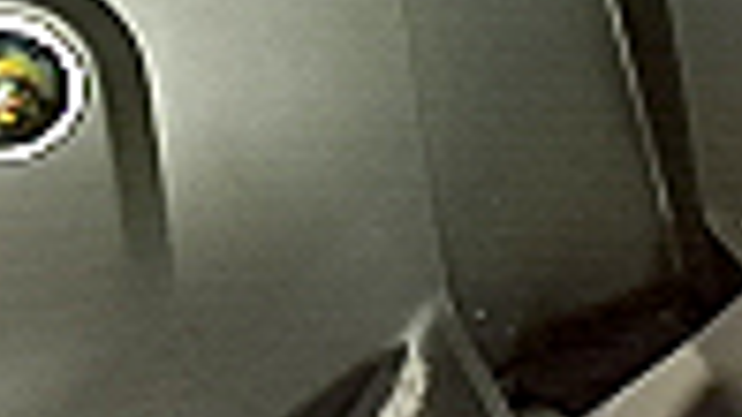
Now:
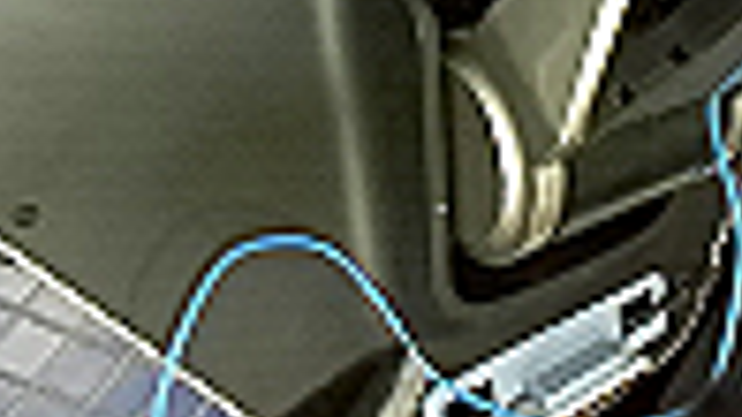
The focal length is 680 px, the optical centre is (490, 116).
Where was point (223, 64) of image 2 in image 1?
out of view
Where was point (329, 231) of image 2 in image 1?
out of view
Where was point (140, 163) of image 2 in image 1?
out of view
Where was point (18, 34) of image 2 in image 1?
out of view
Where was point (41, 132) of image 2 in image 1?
out of view
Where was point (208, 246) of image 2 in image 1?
out of view
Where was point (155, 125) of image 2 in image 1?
out of view
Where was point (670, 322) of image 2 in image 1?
out of view
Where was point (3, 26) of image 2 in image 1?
out of view
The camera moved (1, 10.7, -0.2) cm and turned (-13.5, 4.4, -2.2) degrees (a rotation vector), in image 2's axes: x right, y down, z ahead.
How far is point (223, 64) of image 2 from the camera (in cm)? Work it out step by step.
In image 1: out of view, so can't triangulate
Estimated depth: about 31.3 cm
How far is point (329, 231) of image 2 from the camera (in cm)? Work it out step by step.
In image 1: out of view, so can't triangulate
Estimated depth: about 35.4 cm
